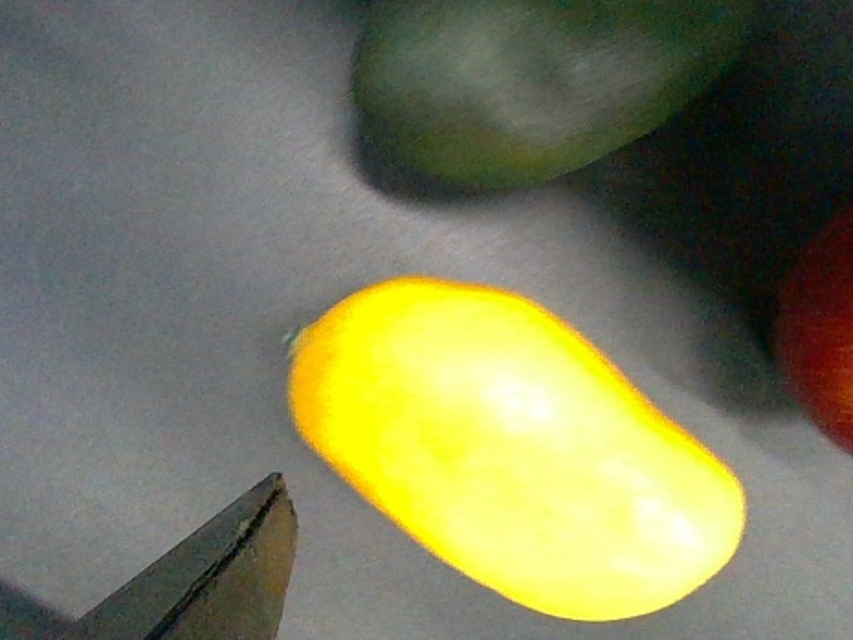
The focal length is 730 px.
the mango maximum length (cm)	11.0
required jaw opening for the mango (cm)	6.3
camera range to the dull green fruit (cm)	14.9
